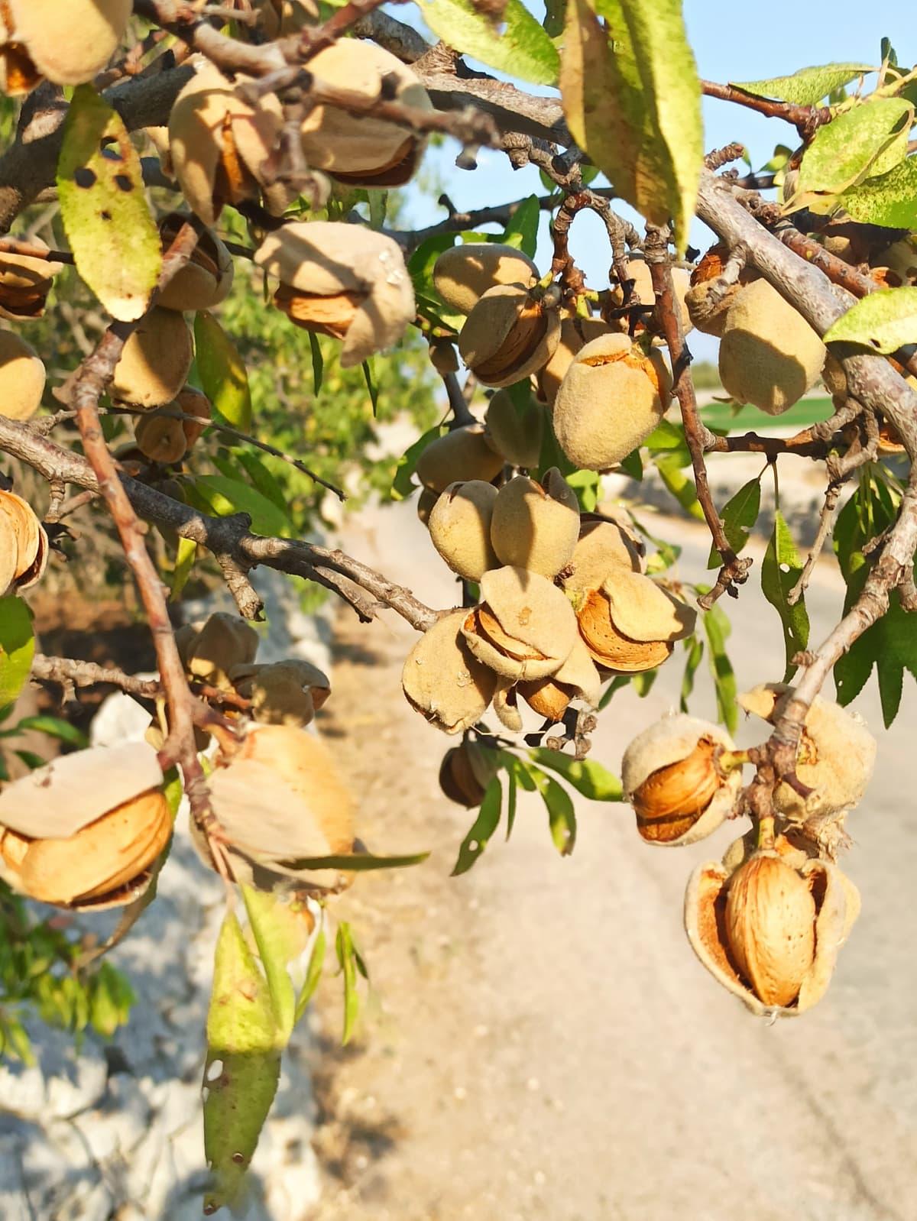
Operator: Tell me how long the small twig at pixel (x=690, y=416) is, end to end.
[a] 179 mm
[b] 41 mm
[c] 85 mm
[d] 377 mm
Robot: [c]
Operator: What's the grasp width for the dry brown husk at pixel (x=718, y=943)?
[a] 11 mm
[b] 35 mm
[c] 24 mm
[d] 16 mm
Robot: [b]
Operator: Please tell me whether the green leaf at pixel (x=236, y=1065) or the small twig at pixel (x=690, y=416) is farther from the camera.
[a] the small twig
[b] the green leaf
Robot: [a]
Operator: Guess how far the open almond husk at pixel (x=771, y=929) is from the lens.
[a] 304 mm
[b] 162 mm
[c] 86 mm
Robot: [a]
